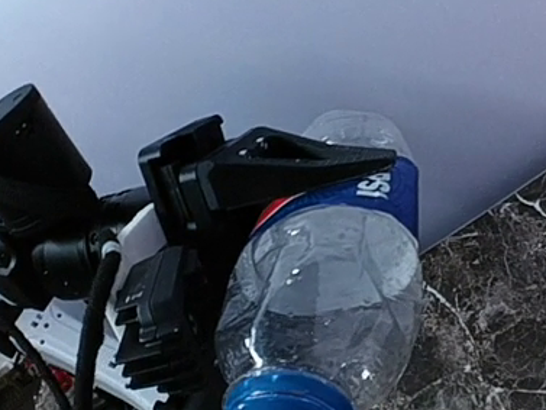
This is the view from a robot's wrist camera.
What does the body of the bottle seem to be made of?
It seems to be made of clear plastic.
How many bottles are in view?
One bottle
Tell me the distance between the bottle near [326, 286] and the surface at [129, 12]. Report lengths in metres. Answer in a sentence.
Taking depth into account, the bottle near [326, 286] and the surface at [129, 12] are 0.446 metres apart.
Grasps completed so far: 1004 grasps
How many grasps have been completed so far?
So far, 1004 grasps have been completed.
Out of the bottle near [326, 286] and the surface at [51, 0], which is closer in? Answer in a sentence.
Comparing the bottle near [326, 286] with the surface at [51, 0], the nearer to the camera is the bottle near [326, 286].
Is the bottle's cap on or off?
On
